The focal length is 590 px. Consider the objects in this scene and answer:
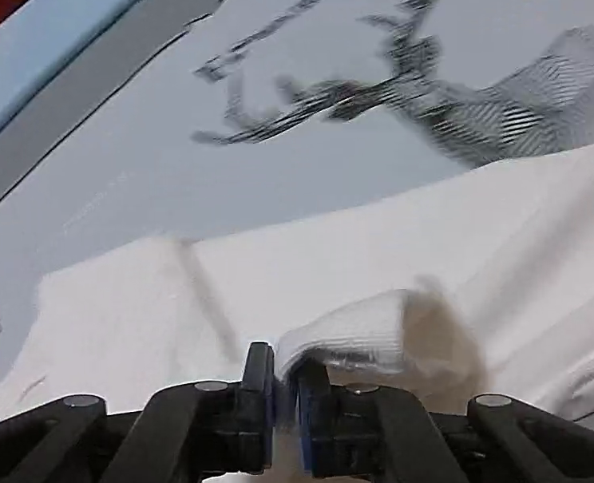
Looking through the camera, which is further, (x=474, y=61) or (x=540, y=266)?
(x=474, y=61)

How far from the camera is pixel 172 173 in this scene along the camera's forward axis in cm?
34.5

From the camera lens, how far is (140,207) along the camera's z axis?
34.0 centimetres

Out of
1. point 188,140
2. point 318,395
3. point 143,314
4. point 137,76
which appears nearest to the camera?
point 318,395

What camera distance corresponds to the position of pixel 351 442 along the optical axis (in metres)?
0.094

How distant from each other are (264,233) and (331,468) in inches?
7.97

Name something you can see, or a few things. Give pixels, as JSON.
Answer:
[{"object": "white garment", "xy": [362, 331]}]

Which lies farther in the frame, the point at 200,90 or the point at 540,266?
the point at 200,90

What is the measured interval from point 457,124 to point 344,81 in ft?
0.255

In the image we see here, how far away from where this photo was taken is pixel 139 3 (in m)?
0.494

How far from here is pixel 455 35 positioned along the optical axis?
0.317 metres

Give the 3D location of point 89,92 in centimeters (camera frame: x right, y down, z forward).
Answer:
(-16.4, -11.7, 44.2)

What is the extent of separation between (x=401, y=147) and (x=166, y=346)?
149mm

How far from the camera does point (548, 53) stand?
283 mm

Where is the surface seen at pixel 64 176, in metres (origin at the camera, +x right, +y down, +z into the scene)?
(-0.161, -0.044, 0.391)

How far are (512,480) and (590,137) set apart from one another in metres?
0.220

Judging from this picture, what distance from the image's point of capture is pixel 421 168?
0.276m

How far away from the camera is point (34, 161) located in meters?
0.419
